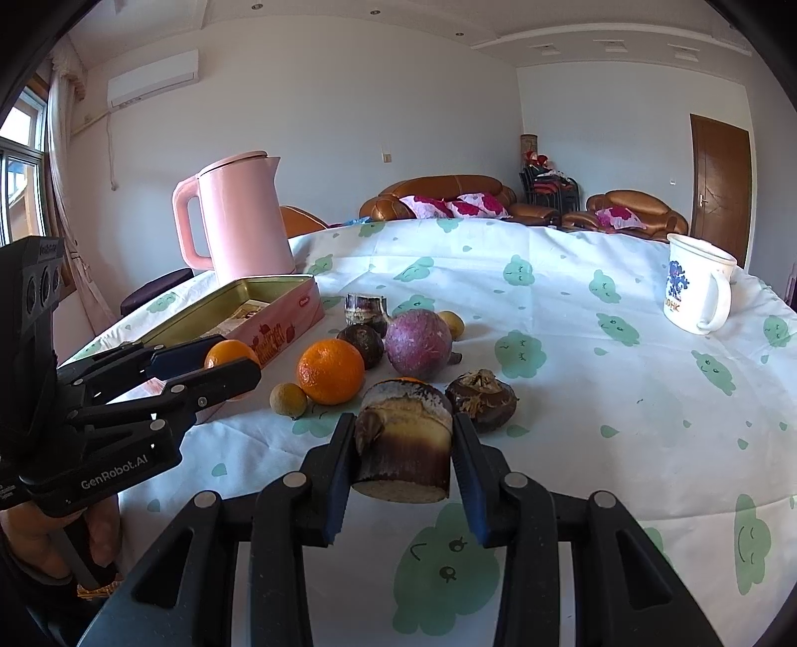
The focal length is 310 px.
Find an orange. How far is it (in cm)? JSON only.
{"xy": [330, 372], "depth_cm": 19.3}
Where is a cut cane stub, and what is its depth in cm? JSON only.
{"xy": [402, 430], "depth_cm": 9.5}
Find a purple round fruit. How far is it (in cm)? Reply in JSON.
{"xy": [419, 338], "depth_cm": 19.9}
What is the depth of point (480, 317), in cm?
29.5
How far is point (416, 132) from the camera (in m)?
2.69
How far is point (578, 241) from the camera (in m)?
0.37
